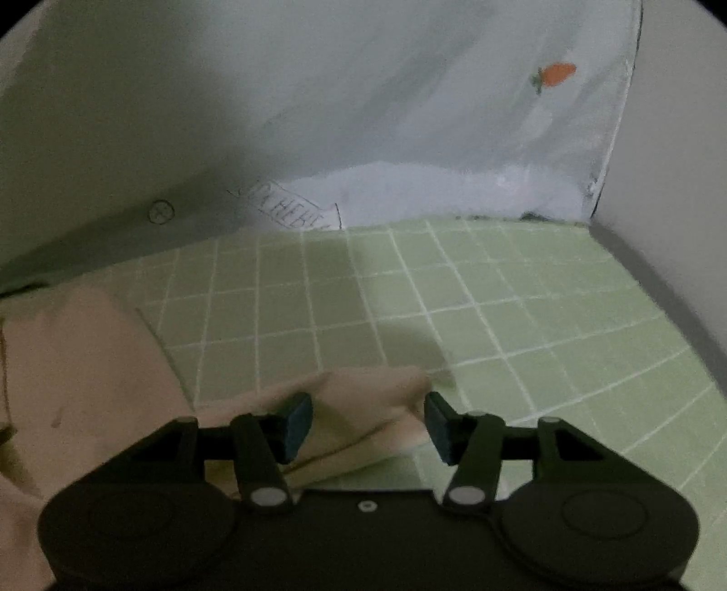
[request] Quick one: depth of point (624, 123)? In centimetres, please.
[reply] 25.4 cm
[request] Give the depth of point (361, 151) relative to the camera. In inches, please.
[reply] 10.6 in
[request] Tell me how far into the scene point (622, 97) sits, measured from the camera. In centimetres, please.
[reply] 24.1 cm
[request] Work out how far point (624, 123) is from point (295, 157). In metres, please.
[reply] 0.356 m
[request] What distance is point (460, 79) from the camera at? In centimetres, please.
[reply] 23.7 cm
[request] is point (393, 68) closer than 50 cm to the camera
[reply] Yes
